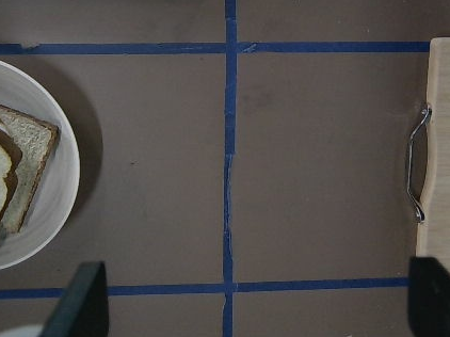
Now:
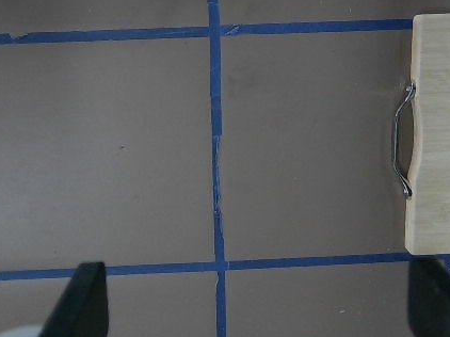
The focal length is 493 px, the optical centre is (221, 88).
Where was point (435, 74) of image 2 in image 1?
out of view
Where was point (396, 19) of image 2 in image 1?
[413, 42]
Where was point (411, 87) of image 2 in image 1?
[426, 111]
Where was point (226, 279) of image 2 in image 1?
[233, 302]
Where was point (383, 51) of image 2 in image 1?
[399, 73]
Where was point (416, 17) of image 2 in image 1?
[433, 40]
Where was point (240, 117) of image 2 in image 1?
[254, 136]
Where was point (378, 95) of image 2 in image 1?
[393, 117]
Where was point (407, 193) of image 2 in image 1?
[420, 217]
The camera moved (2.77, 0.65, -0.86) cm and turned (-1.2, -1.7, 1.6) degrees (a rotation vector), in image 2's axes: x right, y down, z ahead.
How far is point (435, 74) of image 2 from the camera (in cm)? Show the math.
Same point in image 1: out of view, so can't triangulate
Estimated depth ≈ 46.4 cm
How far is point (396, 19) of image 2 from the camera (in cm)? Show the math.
Same point in image 1: (413, 42)
Lens distortion: small
Without the rotation = (413, 42) rotated by (1.2, 1.7, -1.6) degrees = (429, 25)
Disparity in x = 429 − 396 = 33 px
Pixels from centre = 429 − 221 = 208 px
Depth = (focal length × move right − pixels from centre × move ahead) ÷ disparity = (493 × 2.77 − 208 × (-0.86)) ÷ 33 = (1365.61 − (-178.88)) ÷ 33 = 1544.49 ÷ 33 = 46.8 cm
